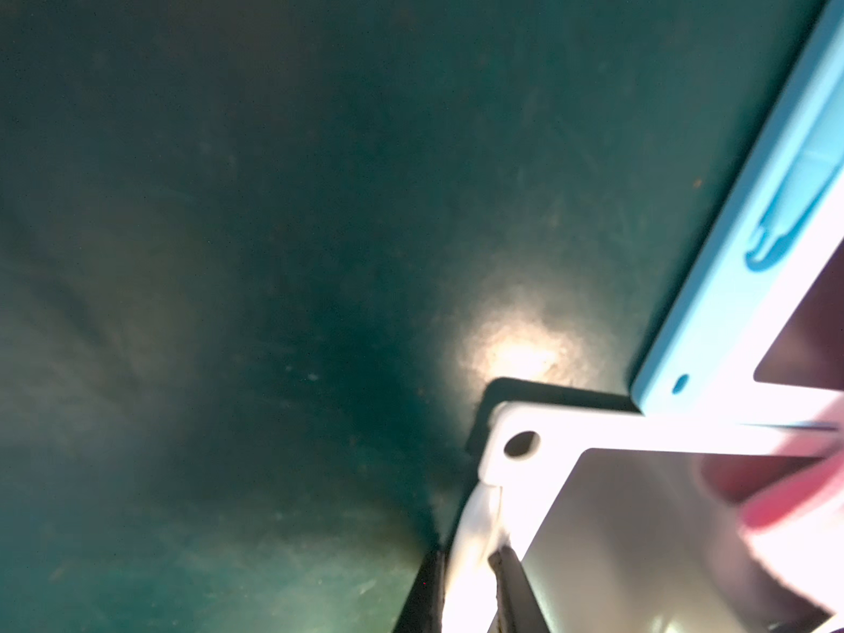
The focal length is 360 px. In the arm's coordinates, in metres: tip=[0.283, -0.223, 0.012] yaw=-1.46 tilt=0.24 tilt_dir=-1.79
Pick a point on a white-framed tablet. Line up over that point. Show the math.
White-framed tablet: at (830, 321)
Going straight down, the gripper lands at: (473, 529)
Offset right in the image ≈ 0.084 m
Offset up in the image ≈ 0.050 m
Image right, in the arm's axes = (cos(yaw), sin(yaw)) = (cos(-1.46), sin(-1.46)) = (0.111, -0.994)
Image up, in the arm's axes = (-sin(yaw), cos(yaw)) = (0.994, 0.111)
Move = offset right × image right + offset up × image up = 0.084 × (0.111, -0.994) + 0.050 × (0.994, 0.111) = (0.059, -0.078) m
Target = tip + move = (0.283, -0.223) + (0.059, -0.078) = (0.342, -0.301) m
Length of the move = √(0.059² + (-0.078)²) = 0.098 m
Lined up to begin with (within 0.02 m)? 0.098 ≥ 0.02, so no
